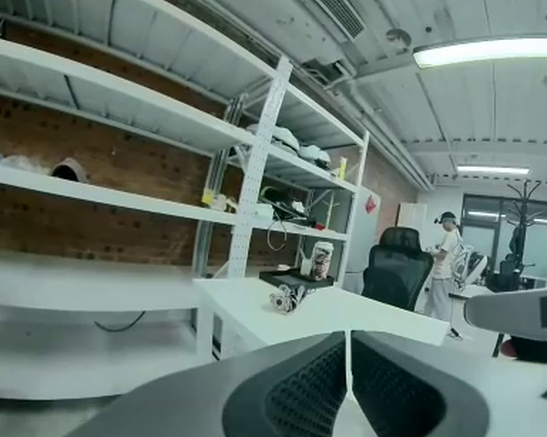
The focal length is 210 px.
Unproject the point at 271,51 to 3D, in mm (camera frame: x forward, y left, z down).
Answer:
(1672, 104, -1443)

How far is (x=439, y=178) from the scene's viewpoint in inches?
160.03

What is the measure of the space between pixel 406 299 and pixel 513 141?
121.49 inches

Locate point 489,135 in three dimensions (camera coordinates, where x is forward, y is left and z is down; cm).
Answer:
(200.0, -301.4, -130.7)

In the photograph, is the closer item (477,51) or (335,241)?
(477,51)

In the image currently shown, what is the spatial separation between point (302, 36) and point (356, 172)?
1.262 meters

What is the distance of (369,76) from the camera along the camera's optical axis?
183.8 centimetres

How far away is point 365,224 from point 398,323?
58.47 inches

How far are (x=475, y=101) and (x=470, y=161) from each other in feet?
5.978

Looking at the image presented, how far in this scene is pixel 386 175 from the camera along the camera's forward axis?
11.167ft

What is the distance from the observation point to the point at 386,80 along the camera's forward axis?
2014 mm

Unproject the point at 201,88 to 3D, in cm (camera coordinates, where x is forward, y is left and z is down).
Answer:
(149.0, 56.1, -92.0)

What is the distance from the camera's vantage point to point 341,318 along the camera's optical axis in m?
0.628

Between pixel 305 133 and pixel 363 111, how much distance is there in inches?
41.14

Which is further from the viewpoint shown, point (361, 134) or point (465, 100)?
point (361, 134)

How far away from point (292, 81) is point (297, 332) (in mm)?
2293

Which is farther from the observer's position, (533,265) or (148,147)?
(533,265)

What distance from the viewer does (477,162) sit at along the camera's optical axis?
2.770 metres

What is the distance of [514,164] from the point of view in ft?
7.250

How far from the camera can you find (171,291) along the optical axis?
1086mm

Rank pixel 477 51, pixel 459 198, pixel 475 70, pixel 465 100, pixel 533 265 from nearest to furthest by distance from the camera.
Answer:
pixel 477 51
pixel 475 70
pixel 465 100
pixel 533 265
pixel 459 198

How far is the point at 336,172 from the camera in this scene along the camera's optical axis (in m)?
1.514

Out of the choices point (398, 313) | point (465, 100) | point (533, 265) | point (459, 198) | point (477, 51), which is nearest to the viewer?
point (398, 313)
